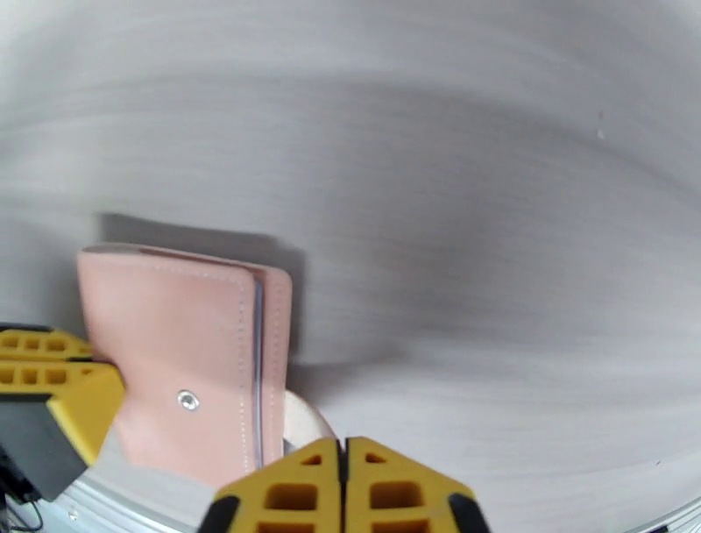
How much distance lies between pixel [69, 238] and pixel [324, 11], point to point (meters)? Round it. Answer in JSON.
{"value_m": 0.13}
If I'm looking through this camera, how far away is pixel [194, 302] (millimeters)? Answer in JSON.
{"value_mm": 107}
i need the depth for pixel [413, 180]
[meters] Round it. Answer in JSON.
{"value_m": 0.10}
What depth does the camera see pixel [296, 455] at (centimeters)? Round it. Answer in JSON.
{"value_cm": 8}
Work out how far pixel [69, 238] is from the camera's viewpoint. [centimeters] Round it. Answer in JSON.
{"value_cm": 12}
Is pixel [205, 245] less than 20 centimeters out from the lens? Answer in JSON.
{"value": true}
